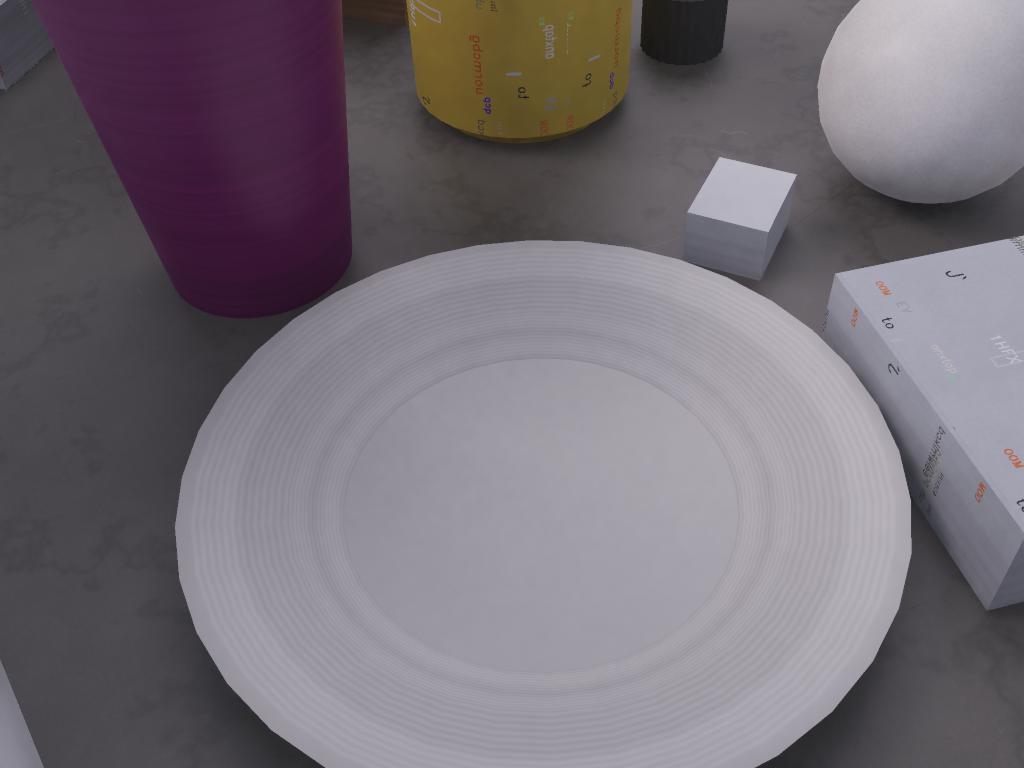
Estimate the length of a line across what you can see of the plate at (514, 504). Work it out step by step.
Physical span ≈ 15.9 cm
Endpoints: (178, 504), (910, 504)
Apparent span = 910 - 178 = 732 px
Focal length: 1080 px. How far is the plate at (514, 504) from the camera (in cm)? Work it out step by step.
Depth = focal length * physical span / apparent span = 1080 * 15.9 / 732 = 23.5 cm
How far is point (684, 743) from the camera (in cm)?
19.7
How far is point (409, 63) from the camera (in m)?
0.398
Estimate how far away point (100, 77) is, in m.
0.244
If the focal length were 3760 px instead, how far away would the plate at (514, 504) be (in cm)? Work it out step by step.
Depth = focal length * physical span / apparent span = 3760 * 15.9 / 732 = 81.7 cm
